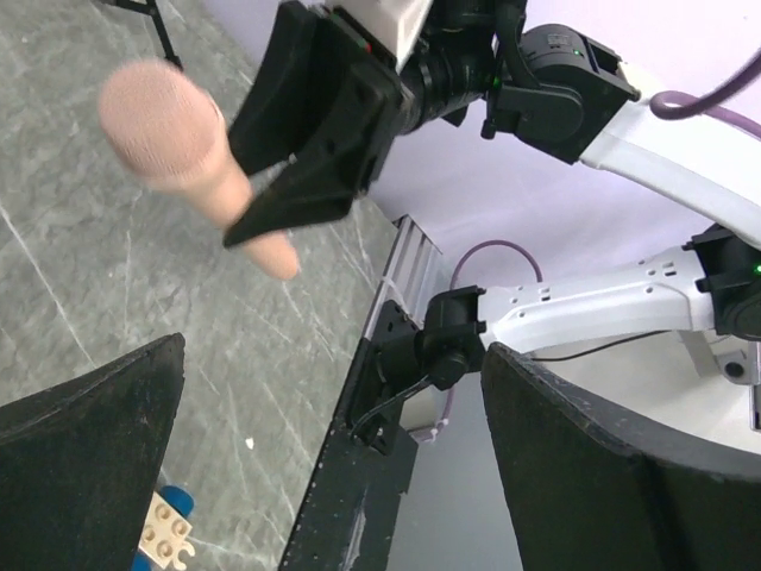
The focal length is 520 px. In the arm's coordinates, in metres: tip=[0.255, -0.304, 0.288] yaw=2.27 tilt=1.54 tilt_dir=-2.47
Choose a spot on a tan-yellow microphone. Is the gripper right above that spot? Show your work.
Tan-yellow microphone: at (162, 118)
Where the gripper would land: (21, 508)
Gap right in the picture ≈ -0.054 m (measured in the arm's xy plane; from this camera angle, the point appears right of the landing spot)
Gap up in the picture ≈ 0.105 m
Picture right, in the arm's axes = (cos(yaw), sin(yaw)) = (cos(2.27), sin(2.27)) = (-0.644, 0.765)
Picture up, in the arm's axes = (-sin(yaw), cos(yaw)) = (-0.765, -0.644)
Move = gap right × picture right + gap up × picture up = -0.054 × (-0.644, 0.765) + 0.105 × (-0.765, -0.644) = (-0.046, -0.109) m
New position = tip + move = (0.255, -0.304) + (-0.046, -0.109) = (0.209, -0.413) m
Length of the move = √((-0.046)² + (-0.109)²) = 0.118 m
Lined up (within 0.02 m)? 0.118 ≥ 0.02, so no
